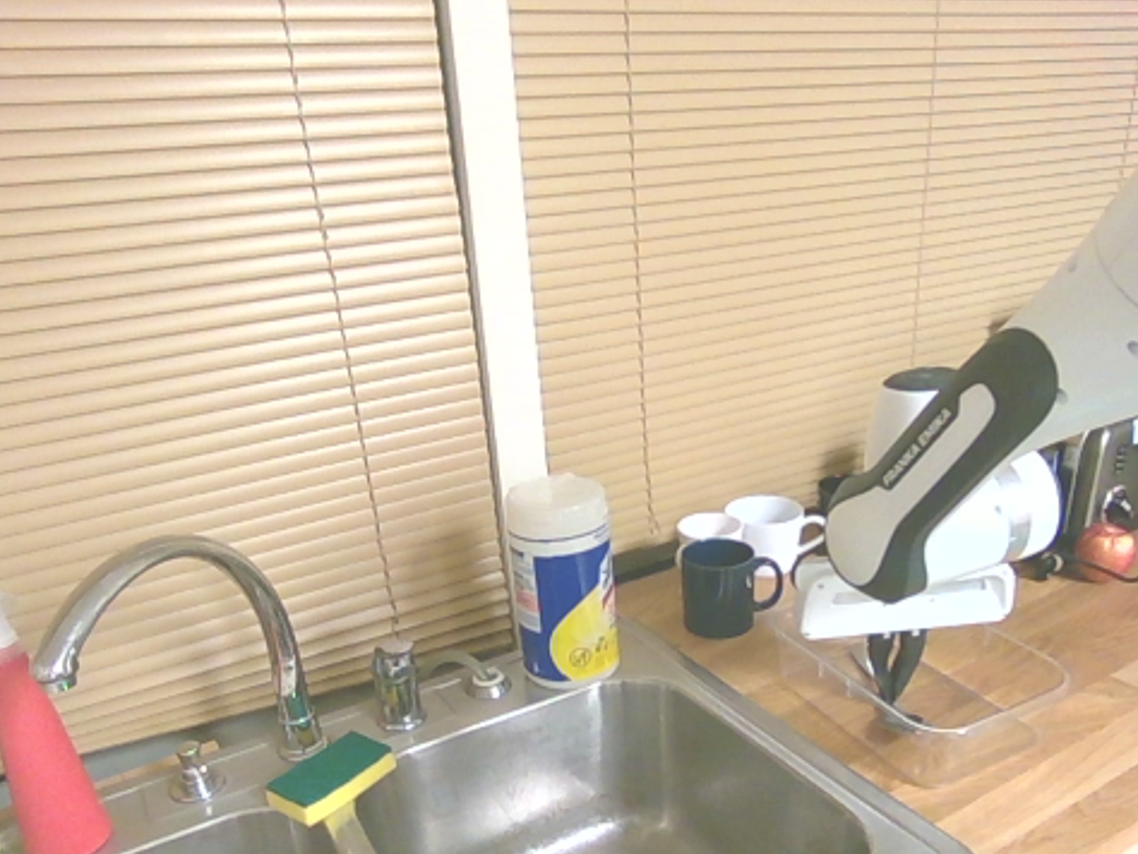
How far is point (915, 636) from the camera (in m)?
0.898
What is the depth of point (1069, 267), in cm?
53.7
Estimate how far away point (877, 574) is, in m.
0.682
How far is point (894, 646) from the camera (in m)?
0.904
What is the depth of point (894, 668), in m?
0.918
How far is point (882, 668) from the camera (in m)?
0.918
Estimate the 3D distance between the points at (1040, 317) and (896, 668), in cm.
46.2
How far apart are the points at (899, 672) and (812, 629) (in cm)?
11.3
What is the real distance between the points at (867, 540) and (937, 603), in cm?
23.1
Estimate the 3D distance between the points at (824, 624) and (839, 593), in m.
0.035
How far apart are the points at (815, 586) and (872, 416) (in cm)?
16.3
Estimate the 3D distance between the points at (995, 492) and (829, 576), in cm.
19.2
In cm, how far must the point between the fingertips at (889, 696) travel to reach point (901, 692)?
2.0
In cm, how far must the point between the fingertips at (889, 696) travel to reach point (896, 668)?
3.9
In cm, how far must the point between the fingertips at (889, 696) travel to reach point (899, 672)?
4.1
